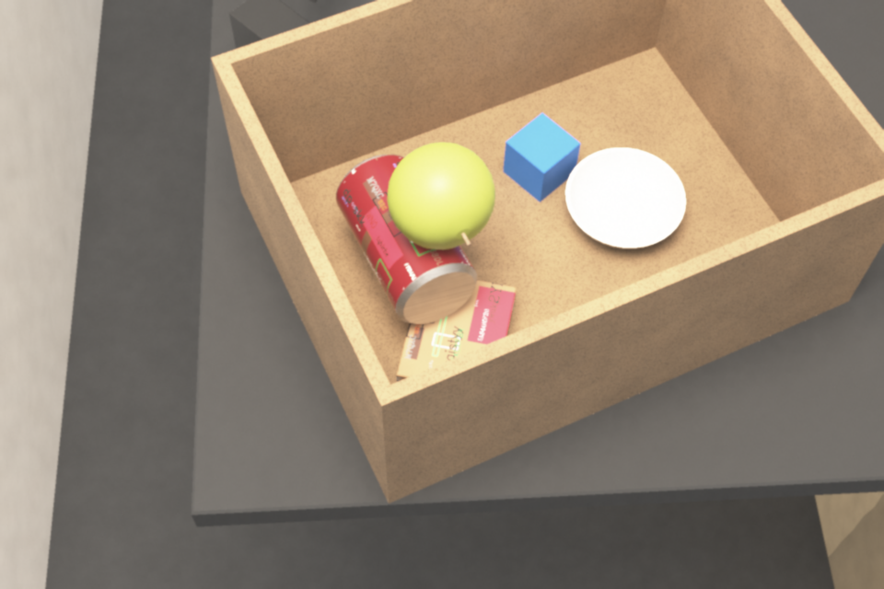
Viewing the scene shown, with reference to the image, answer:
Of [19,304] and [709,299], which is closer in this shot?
[709,299]

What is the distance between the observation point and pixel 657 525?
1.754 metres

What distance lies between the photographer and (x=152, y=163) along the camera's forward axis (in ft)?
6.713

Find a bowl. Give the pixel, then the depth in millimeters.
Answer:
[625, 198], 1045 millimeters

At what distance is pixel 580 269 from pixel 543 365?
0.650ft

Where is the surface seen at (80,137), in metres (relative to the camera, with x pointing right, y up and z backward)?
(-0.573, 0.249, -2.010)

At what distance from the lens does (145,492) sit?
1.769m

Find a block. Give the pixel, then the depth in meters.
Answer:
[540, 156], 1.017 meters

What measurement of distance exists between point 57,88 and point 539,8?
3.576ft

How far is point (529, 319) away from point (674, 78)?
0.909 ft

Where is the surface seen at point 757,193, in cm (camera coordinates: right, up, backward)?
(26.2, 8.4, -105.3)

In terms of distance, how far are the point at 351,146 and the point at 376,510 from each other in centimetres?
30.7

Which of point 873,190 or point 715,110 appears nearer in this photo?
point 873,190

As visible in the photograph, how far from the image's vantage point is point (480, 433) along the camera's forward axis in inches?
34.85

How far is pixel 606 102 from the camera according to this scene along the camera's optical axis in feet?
3.604

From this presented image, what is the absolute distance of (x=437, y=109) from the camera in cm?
106.1

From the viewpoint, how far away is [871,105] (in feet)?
3.623

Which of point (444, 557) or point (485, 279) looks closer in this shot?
point (485, 279)

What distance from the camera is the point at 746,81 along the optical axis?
1005mm
